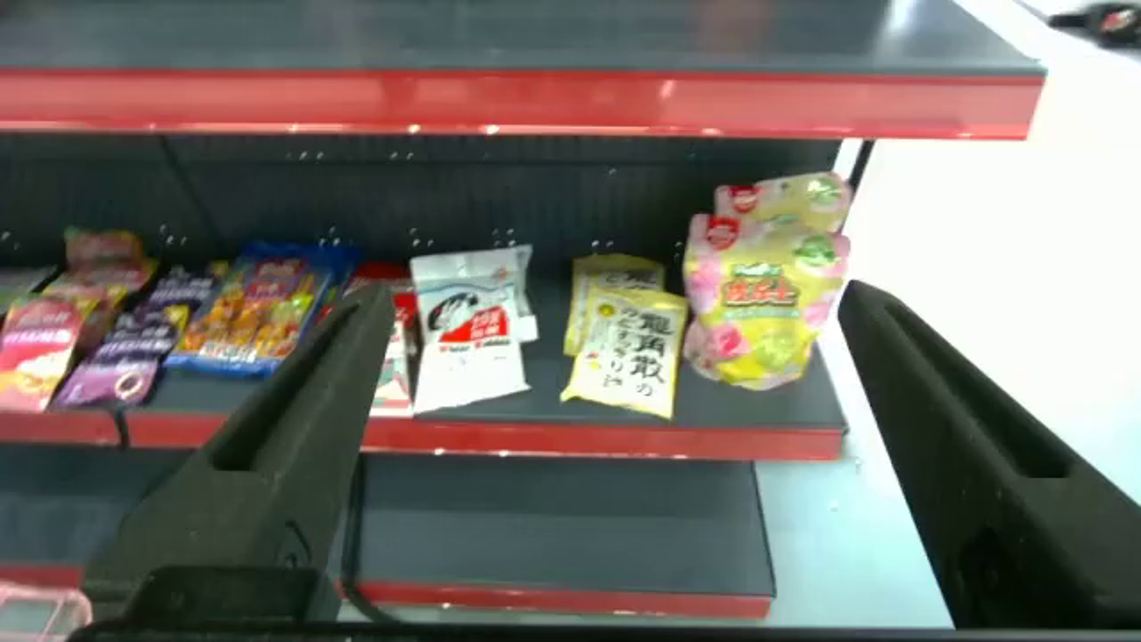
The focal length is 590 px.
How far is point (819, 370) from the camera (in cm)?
74.9
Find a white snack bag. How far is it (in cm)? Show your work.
Pixel: (469, 288)
Edges: (423, 331), (524, 329)
Size in pixels = √((524 − 423)² + (331 − 329)²) = 101 px
Actual size ≈ 12.9 cm
Depth = focal length × actual size ÷ size in pixels = 590 × 12.9 ÷ 101 = 75.4 cm
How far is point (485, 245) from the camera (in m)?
0.891
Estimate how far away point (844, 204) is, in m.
0.701
